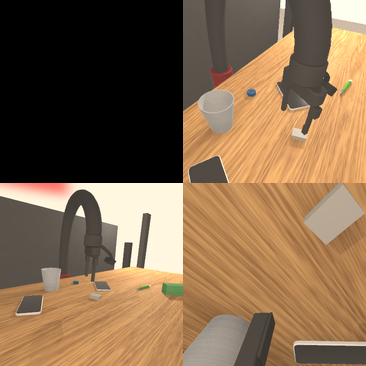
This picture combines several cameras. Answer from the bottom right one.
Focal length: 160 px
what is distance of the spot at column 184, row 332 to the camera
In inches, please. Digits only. 12.5
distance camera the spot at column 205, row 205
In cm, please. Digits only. 16.5
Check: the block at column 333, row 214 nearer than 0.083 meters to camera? no
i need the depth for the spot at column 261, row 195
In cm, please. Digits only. 14.6
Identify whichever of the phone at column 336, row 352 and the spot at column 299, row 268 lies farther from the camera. phone at column 336, row 352
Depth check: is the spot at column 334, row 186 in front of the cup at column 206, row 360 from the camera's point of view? yes
